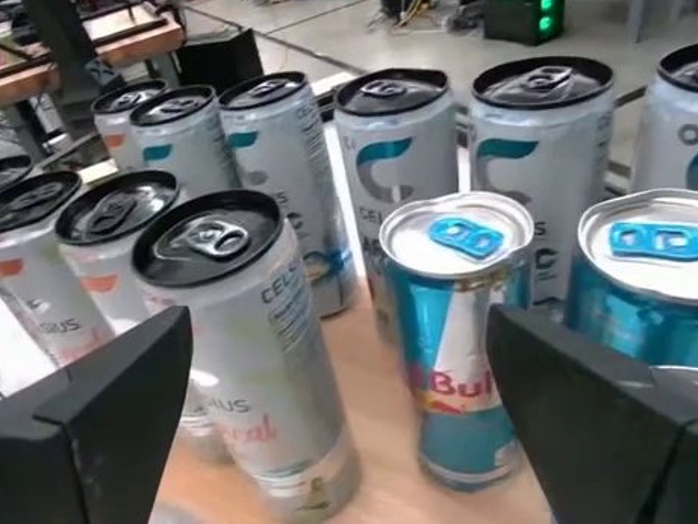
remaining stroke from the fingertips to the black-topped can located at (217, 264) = 2 inches
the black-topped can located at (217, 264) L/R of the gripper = left
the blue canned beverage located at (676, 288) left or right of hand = right
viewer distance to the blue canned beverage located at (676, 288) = 5 inches
